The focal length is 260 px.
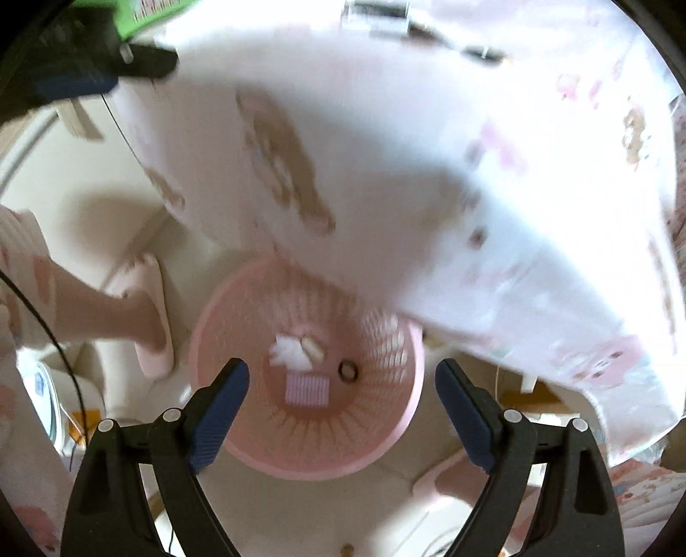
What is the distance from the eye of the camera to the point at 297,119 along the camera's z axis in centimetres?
9.0

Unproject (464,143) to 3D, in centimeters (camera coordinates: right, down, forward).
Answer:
(4.1, -4.9, 7.2)

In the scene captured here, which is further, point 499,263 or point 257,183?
point 257,183

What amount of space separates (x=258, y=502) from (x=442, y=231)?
51.6cm

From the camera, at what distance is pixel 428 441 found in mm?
406

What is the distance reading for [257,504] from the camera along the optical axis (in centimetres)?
34.0

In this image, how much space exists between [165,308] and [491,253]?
0.563m

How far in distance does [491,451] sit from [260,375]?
409mm

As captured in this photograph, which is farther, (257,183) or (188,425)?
(257,183)

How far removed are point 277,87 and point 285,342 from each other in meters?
0.401

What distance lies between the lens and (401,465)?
388mm

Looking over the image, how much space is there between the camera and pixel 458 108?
0.083 meters

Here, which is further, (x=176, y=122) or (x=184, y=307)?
(x=184, y=307)

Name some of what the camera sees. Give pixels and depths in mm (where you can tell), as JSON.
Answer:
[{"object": "pink round basket", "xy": [386, 446], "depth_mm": 213}, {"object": "pink ridged wrapper", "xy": [307, 388], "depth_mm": 413}, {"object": "small dark ring", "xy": [348, 371]}]

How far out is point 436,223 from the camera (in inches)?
3.80

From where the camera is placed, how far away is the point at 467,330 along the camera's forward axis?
14.9cm

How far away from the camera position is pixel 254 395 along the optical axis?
1.183 feet

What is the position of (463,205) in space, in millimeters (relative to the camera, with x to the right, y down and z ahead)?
(42, -29, 81)
